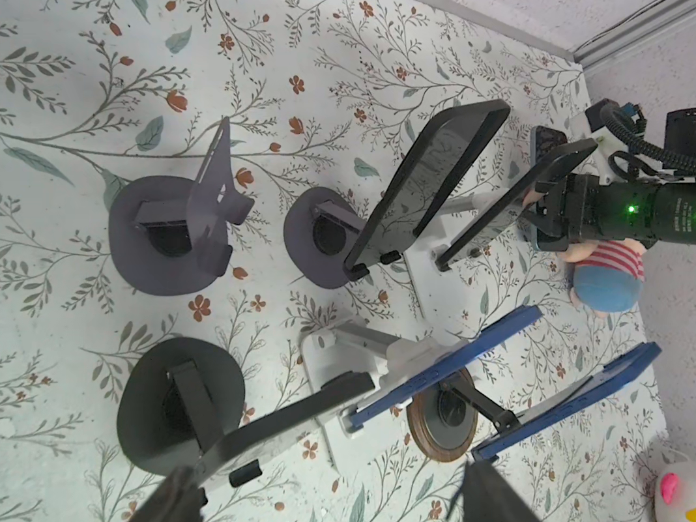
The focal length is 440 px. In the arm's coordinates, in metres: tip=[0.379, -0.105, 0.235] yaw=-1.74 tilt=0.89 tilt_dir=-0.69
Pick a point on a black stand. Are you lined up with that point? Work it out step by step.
Black stand: pixel (176, 399)
Spot straight below the gripper: (229, 448)
Offset right in the picture ≈ 0.021 m (measured parallel to the ground, though from here the point appears left of the landing spot)
Offset up in the picture ≈ 0.007 m
Picture right, in the arm's axes = (cos(yaw), sin(yaw)) = (cos(-1.74), sin(-1.74)) = (-0.168, -0.986)
Picture up, in the arm's axes = (-sin(yaw), cos(yaw)) = (0.986, -0.168)
Move = offset right * picture right + offset up * picture up = 0.021 * (-0.168, -0.986) + 0.007 * (0.986, -0.168) = (0.003, -0.022) m
Goal = tip + move = (0.379, -0.105) + (0.003, -0.022) = (0.382, -0.127) m
Distance to move = sqrt(0.003^2 + (-0.022)^2) = 0.022 m
Lined up (within 0.02 m)? 0.022 >= 0.02, so no
